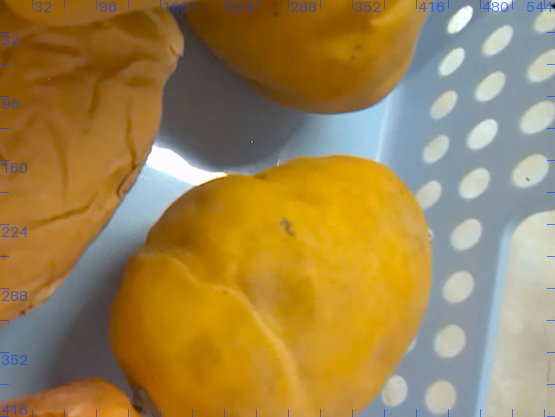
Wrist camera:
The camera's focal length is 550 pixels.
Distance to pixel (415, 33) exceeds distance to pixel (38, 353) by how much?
about 0.029m
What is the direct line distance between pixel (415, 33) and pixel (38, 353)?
about 0.126m
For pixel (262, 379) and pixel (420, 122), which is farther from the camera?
pixel (420, 122)
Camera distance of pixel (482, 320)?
about 0.167m
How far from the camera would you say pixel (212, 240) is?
about 0.118m
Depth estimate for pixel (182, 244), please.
about 0.120m
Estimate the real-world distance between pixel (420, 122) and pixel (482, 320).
about 0.070m
